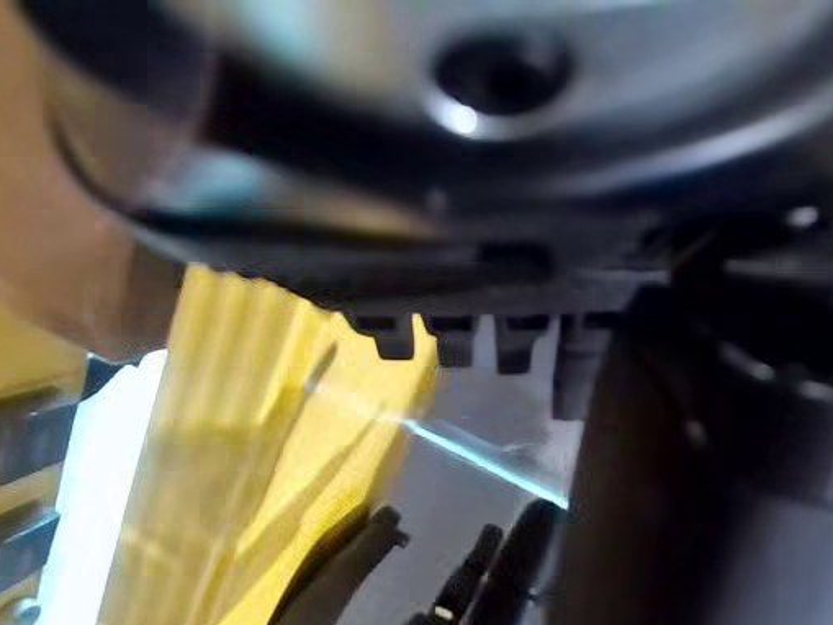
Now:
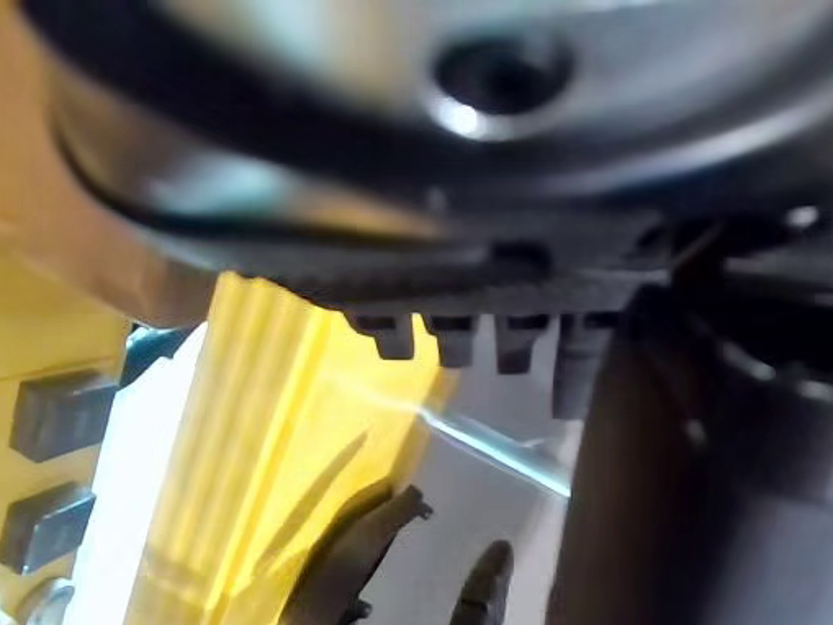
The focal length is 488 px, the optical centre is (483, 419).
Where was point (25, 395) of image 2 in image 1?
out of view
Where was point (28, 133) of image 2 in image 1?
out of view
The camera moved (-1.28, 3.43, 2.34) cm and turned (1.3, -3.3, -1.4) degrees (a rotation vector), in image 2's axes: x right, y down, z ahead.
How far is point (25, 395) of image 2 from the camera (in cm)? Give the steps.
Same point in image 1: out of view, so can't triangulate
Depth by eye: about 74.7 cm
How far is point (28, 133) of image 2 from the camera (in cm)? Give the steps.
Same point in image 1: out of view, so can't triangulate
Depth by eye: about 42.2 cm
